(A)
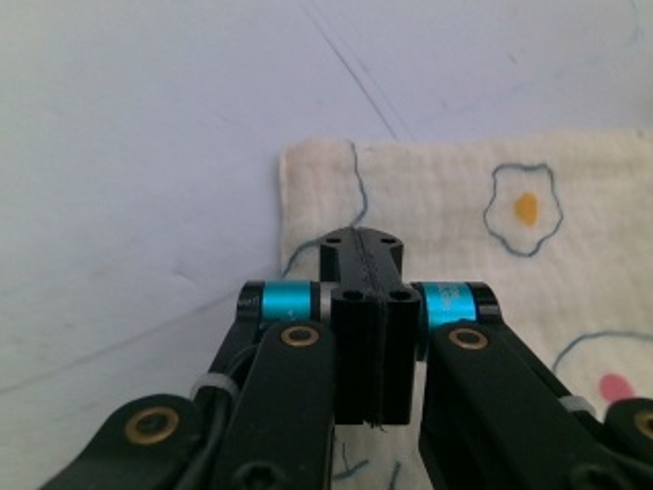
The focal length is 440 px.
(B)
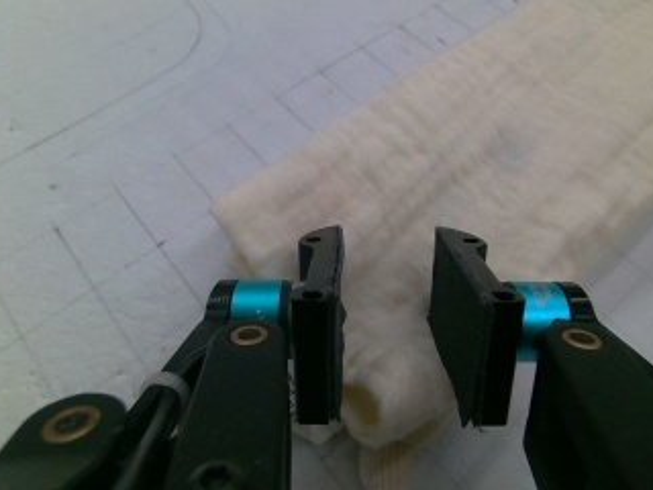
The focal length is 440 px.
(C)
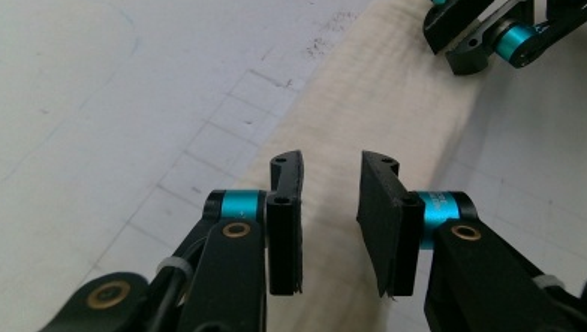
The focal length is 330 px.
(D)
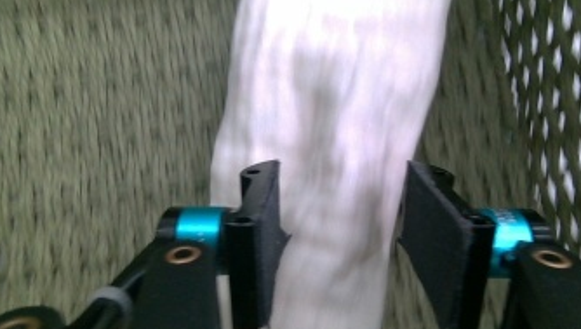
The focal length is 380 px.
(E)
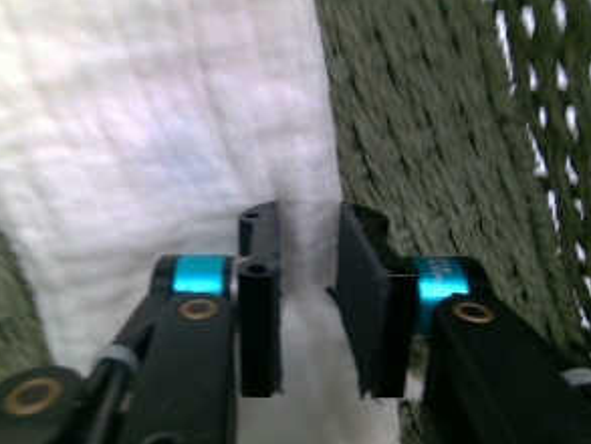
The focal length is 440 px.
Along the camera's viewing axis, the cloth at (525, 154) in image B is 12.8 centimetres out.
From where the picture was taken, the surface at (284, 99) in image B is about 15.1 centimetres away.
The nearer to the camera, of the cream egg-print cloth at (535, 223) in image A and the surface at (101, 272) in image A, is the surface at (101, 272) in image A.
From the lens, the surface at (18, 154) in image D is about 15.7 centimetres away.
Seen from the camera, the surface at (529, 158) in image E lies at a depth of 12.7 centimetres.
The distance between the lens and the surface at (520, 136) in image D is 15.9 centimetres.
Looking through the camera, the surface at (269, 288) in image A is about 8.3 centimetres away.
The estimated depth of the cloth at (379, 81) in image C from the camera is 15.6 centimetres.
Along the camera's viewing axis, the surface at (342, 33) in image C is 19.7 centimetres out.
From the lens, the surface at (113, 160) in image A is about 12.6 centimetres away.
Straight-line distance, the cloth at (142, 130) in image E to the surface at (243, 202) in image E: 3.4 centimetres.
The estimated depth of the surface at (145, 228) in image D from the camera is 15.2 centimetres.
